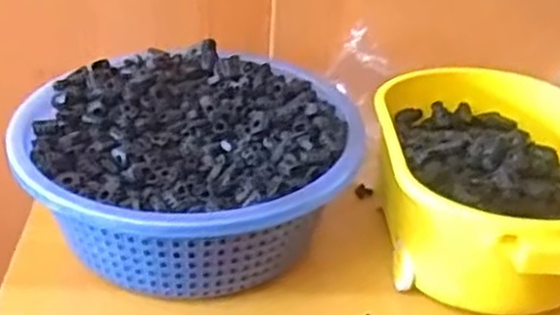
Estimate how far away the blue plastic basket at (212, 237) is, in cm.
60.7
